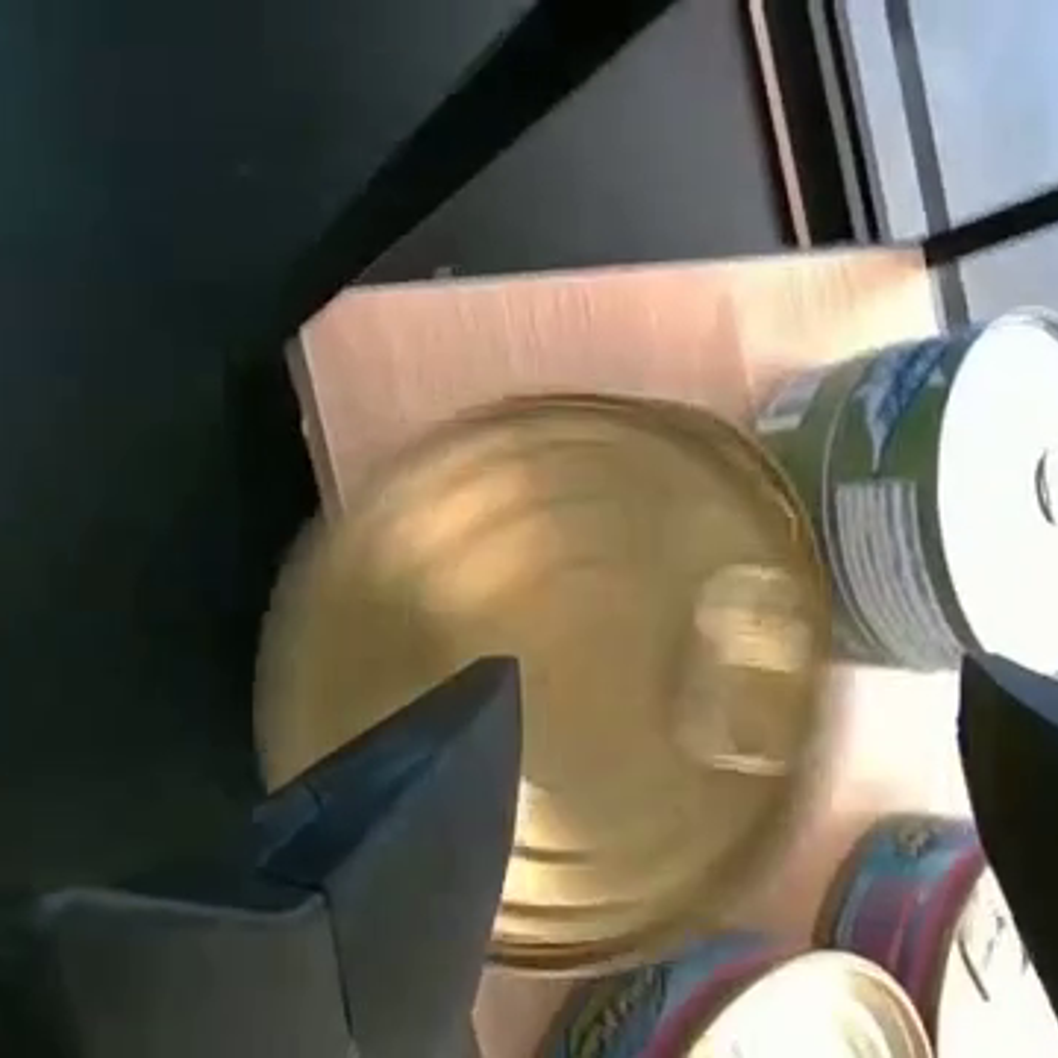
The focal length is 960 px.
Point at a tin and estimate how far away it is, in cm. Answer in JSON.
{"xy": [745, 997], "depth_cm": 18.0}
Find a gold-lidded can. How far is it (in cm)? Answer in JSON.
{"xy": [574, 539], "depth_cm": 17.2}
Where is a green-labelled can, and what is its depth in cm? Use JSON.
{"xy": [953, 445], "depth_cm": 19.3}
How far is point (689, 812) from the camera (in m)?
0.182
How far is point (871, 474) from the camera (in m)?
0.202
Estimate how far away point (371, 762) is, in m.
0.077
